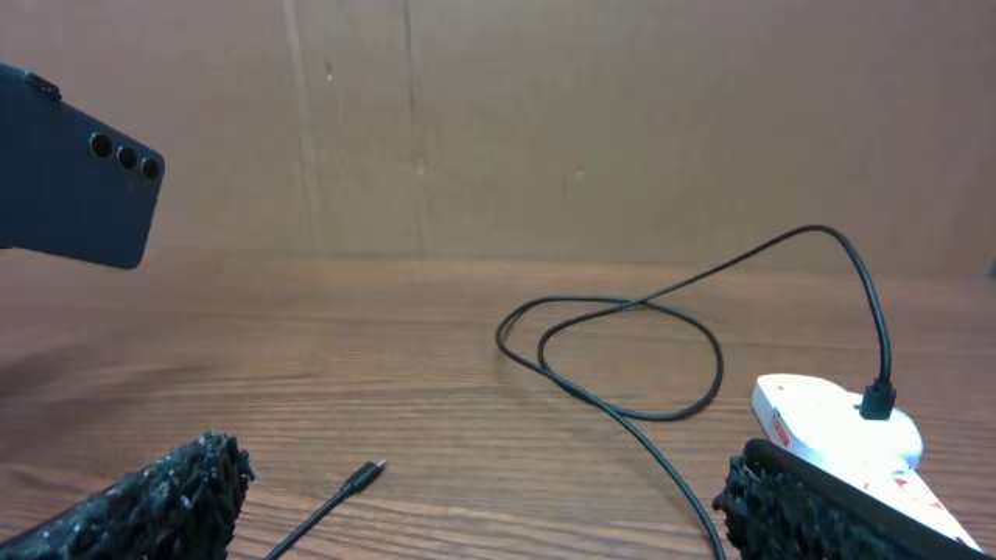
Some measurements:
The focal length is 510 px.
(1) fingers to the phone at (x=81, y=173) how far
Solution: I estimate 28.8 centimeters.
